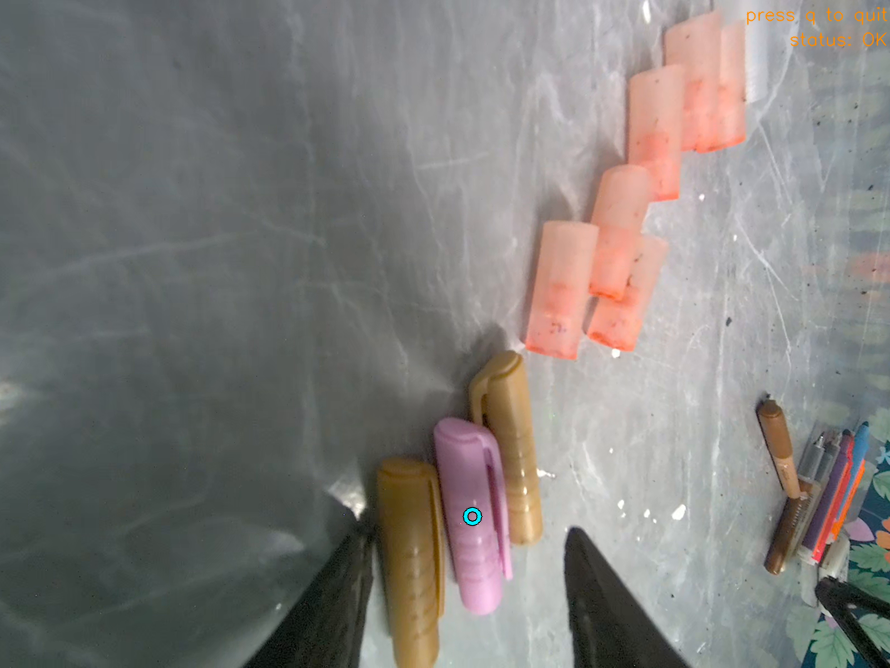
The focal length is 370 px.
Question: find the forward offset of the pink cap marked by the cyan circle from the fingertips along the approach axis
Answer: 10 millimeters from the fingertips.

